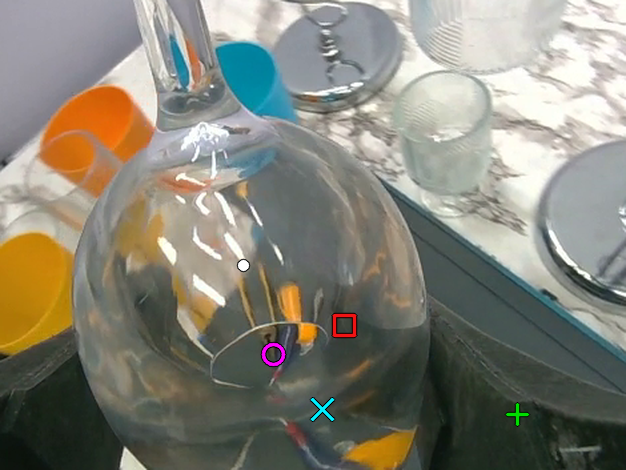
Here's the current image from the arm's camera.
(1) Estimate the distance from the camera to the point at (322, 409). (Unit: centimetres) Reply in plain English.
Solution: Approximately 7.8 centimeters.
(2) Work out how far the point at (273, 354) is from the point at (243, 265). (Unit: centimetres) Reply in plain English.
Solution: Looks like 1.3 centimeters.
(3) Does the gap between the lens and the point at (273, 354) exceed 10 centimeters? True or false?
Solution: false
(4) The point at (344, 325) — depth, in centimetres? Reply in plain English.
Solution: The camera is 7.7 centimeters from the point at (344, 325).
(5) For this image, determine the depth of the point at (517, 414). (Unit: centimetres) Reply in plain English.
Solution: It's roughly 7.4 centimeters from the lens.
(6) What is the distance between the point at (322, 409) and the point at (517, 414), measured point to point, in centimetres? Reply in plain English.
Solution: Roughly 2.8 centimeters.
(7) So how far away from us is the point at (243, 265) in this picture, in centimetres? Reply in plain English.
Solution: Looks like 7.1 centimeters.
